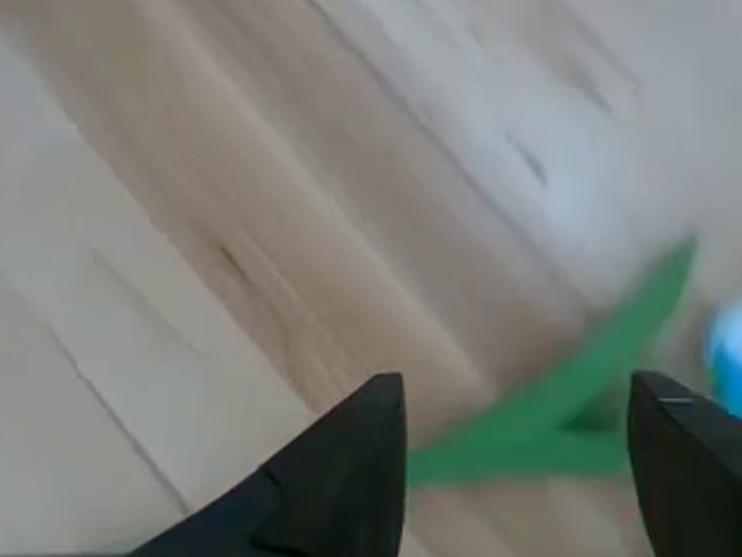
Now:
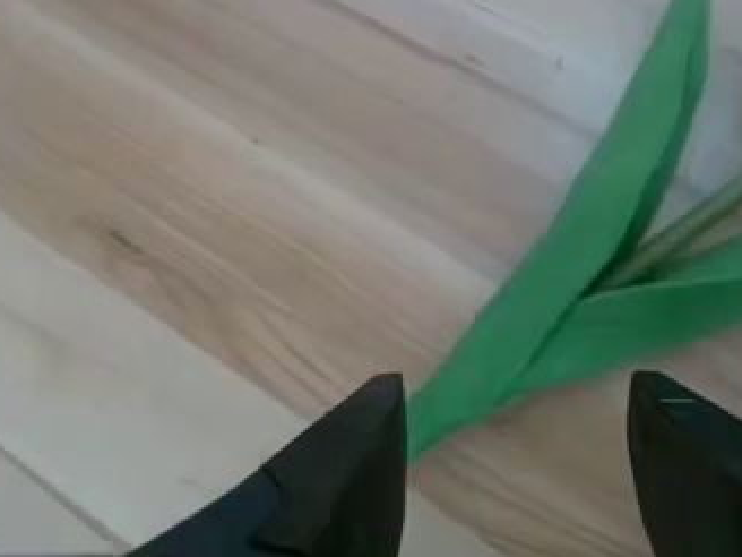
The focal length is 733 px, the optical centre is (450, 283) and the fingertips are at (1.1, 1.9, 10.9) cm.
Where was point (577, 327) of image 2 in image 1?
[543, 444]
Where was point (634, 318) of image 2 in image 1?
[577, 457]
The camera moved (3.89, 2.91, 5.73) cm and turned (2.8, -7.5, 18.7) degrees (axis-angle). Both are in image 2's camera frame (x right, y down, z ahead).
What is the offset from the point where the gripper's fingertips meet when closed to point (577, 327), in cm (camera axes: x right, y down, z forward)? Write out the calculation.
In image 1: (543, 444)
Lens distortion: small
Corrected for the turn = (543, 444) rotated by (-2.8, 7.5, -18.7) degrees = (698, 431)
Parallax in x = 698 − 577 = 121 px
Pixels from centre = 698 − 450 = 248 px
Depth = (focal length × move right − pixels from centre × move ahead) / parallax = (733 × 3.89 − 248 × 5.73) / 121 = (2851.37 − 1421.04) / 121 = 1430.33 / 121 = 11.8 cm
Right of the camera = (x − centre x) × depth / focal length = (577 − 450) × 11.8 / 733 = 2.0 cm
Down from the camera = (y − centre y) × depth / focal length = (327 − 283) × 11.8 / 733 = 0.7 cm
From the fingertips = (right, down, depth) − fingertips = (2.0, 0.7, 11.8) − (1.1, 1.9, 10.9) = (0.9, -1.2, 0.9) cm
Would closing now pinch that exact spot? maybe
